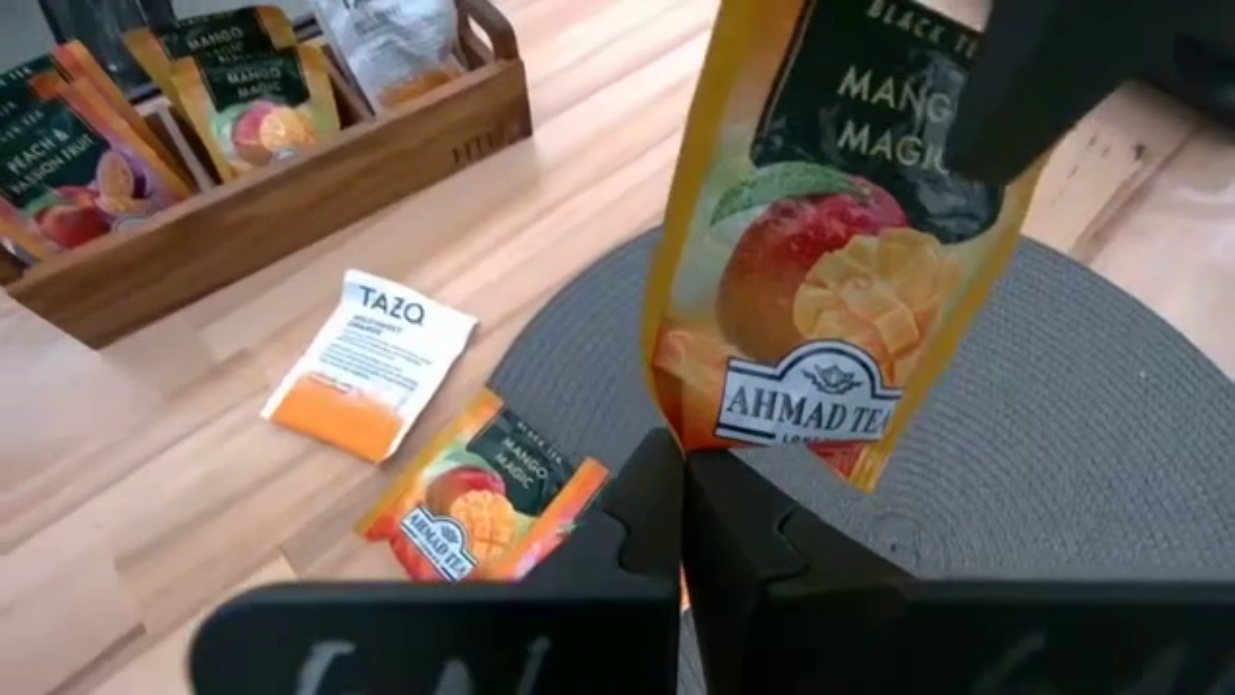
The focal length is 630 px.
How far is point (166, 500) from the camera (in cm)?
25.4
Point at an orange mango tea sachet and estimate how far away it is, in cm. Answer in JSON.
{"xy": [830, 251], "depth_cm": 9.3}
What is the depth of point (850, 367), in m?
0.097
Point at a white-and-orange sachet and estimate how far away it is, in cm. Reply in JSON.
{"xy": [367, 358], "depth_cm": 28.2}
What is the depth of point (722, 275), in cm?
9.2
